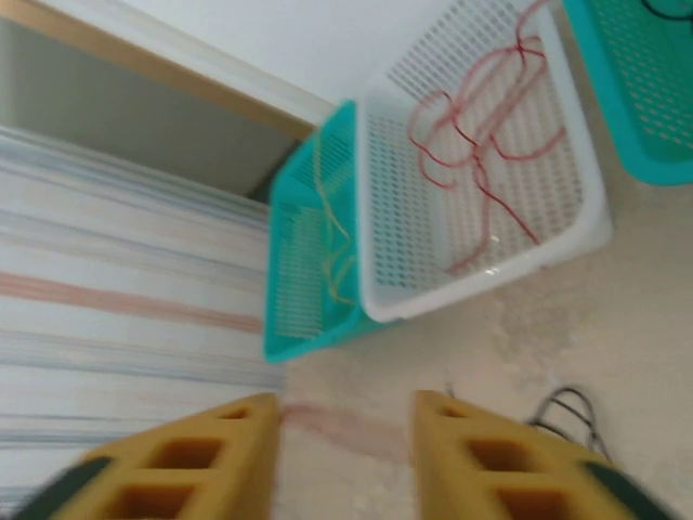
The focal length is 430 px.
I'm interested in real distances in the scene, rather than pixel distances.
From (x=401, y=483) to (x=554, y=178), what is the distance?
38.4 cm

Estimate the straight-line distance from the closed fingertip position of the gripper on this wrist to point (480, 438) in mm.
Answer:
32

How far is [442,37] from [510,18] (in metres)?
0.08

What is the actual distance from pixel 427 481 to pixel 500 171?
0.45 meters

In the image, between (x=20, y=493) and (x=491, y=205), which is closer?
(x=491, y=205)

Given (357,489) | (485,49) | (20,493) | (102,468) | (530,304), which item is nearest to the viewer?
(102,468)

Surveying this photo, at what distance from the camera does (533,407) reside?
39.1 cm

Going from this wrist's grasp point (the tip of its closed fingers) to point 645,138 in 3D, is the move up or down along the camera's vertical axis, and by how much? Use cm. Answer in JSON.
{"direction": "up", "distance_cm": 11.0}

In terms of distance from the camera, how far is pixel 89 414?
0.68m

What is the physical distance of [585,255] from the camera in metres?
0.38

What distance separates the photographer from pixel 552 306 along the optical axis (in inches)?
15.65

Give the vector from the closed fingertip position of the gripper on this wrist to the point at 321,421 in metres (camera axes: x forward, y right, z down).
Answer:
(0.581, -0.037, 0.227)

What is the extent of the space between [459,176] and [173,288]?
0.57m

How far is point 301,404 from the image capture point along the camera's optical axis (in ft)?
2.41

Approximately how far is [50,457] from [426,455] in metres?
0.76

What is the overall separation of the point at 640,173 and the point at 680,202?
0.11 meters

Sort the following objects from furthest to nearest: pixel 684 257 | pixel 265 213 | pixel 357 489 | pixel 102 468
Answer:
pixel 265 213
pixel 357 489
pixel 684 257
pixel 102 468

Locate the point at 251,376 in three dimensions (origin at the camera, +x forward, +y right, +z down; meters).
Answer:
(0.847, -0.183, 0.237)

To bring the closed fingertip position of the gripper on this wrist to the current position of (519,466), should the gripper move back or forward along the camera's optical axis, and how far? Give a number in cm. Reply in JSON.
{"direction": "back", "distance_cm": 2.2}

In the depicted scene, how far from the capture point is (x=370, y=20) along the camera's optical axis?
0.60 metres

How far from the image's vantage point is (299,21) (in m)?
0.61

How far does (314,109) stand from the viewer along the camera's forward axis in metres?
0.78

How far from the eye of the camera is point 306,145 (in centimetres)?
71.2

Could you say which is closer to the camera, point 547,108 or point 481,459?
point 481,459

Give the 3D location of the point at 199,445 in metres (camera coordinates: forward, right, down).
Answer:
(0.072, -0.025, 0.032)

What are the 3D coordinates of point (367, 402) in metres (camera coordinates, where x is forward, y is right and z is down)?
(0.591, 0.033, 0.201)
